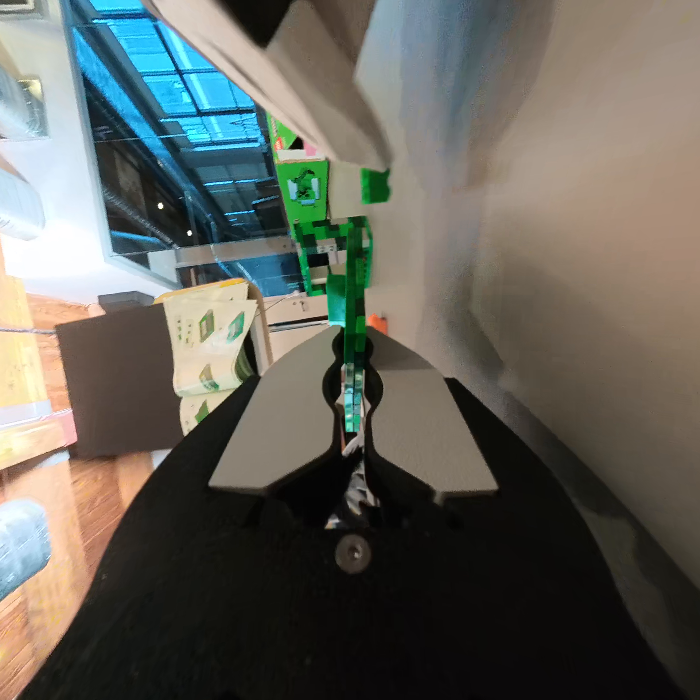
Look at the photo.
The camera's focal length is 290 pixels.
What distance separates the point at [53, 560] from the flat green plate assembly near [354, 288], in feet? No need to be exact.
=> 12
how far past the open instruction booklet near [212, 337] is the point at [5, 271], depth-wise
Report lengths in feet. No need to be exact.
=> 6
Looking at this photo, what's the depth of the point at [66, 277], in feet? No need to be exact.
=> 9
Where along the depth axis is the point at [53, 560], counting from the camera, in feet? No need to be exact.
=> 8
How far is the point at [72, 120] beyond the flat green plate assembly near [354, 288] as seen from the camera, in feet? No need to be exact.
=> 8
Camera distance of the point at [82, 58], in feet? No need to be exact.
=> 10
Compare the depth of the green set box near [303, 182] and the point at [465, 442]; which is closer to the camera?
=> point at [465, 442]
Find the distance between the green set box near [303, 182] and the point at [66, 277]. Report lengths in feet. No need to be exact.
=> 11
